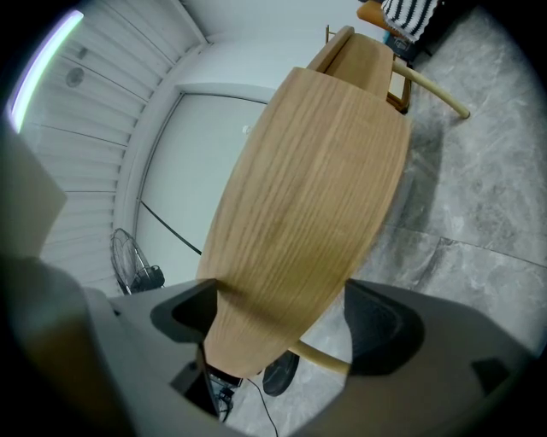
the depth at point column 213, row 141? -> That's 119.0 cm.
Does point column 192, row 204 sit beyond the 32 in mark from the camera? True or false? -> True.
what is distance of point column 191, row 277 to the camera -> Point column 191, row 277 sits about 135.5 cm away.
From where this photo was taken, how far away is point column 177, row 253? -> Maybe 136.1 cm.
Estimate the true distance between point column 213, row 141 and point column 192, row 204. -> About 72.7 cm apart.
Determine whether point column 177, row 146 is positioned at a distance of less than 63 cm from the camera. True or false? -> False.
